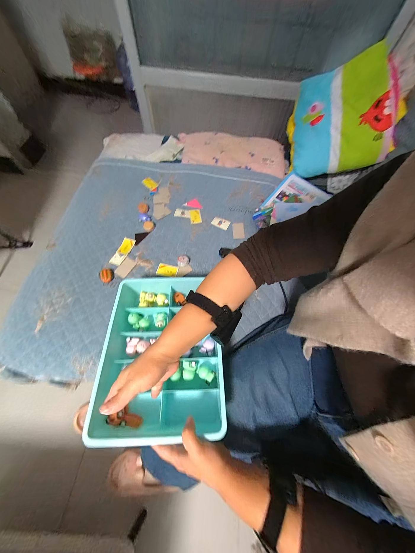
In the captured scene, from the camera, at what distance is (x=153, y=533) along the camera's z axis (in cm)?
81.5

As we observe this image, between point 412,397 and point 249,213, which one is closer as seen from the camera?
point 412,397

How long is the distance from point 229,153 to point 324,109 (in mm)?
320

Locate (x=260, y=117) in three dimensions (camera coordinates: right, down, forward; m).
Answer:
(0.296, -0.887, 0.990)

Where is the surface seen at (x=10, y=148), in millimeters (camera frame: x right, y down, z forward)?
(-1407, -916, 1273)

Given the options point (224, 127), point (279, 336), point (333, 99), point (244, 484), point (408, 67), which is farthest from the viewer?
point (224, 127)

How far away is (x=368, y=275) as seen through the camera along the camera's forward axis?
177 millimetres

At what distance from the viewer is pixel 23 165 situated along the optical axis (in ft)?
4.485

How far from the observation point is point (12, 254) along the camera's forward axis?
1033 millimetres

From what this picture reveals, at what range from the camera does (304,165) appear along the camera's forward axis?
64.1 cm

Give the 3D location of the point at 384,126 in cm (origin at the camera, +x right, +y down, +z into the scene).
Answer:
(51.3, -43.5, 51.6)

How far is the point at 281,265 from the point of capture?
0.277 m

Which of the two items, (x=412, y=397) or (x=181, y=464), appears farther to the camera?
(x=181, y=464)

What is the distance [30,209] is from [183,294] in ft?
6.000

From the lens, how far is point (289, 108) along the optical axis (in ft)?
3.033

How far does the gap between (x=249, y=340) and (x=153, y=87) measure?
1.188 metres

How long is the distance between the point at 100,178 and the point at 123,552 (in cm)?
115.4

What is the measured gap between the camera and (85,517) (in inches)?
27.55

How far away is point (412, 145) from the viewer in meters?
0.600

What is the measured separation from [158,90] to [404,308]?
4.003 ft

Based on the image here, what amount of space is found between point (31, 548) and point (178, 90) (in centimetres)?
165.6

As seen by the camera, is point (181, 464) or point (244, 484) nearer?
point (244, 484)

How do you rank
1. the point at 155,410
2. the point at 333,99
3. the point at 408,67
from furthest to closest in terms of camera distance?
the point at 408,67
the point at 333,99
the point at 155,410
